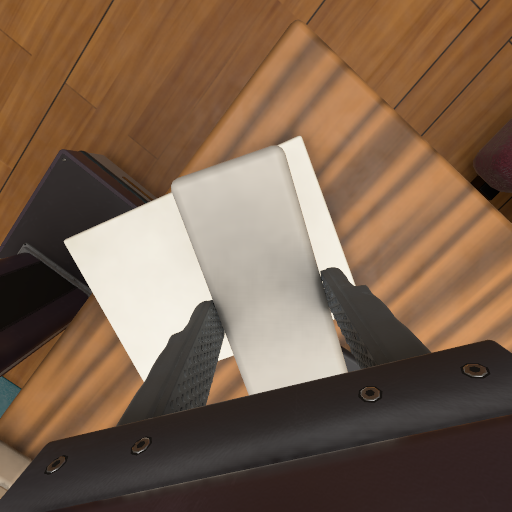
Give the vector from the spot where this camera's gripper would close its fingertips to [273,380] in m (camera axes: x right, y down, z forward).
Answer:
(0.002, 0.048, 0.004)

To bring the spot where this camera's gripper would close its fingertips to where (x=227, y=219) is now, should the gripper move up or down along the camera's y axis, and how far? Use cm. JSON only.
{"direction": "up", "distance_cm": 4.8}

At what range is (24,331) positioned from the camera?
695 millimetres

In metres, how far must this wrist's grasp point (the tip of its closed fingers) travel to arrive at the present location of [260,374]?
0.045

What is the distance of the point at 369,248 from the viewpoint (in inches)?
13.31

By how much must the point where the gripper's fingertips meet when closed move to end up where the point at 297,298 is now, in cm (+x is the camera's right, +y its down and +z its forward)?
(1.5, -0.4, -1.0)

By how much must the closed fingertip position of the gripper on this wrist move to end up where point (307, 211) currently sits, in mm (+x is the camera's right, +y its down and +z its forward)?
(45, -75, 133)

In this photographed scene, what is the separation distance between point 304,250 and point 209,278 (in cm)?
5.6

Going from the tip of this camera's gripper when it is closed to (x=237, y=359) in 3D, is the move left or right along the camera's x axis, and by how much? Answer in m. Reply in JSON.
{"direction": "left", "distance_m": 0.020}

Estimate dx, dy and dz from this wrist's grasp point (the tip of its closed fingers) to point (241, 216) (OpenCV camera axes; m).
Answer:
(-0.017, -0.050, -0.020)

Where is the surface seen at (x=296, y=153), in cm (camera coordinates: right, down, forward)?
(4.0, -10.2, 30.2)

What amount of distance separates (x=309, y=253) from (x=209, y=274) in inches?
2.26

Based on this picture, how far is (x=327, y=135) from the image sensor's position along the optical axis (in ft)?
1.021

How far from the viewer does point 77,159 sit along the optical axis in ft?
2.799

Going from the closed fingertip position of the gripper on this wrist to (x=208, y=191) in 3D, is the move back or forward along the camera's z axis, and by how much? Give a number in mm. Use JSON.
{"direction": "back", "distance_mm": 22}

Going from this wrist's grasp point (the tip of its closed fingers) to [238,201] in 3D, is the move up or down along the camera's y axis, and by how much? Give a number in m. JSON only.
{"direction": "up", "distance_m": 0.057}

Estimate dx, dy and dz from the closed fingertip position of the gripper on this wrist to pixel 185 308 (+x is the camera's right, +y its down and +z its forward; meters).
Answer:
(-0.090, 0.032, 0.164)

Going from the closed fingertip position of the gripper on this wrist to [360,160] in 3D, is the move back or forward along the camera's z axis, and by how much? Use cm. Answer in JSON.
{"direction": "forward", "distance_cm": 13.3}

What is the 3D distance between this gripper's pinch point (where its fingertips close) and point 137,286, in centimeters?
21.5

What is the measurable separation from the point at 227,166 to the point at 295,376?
130 mm
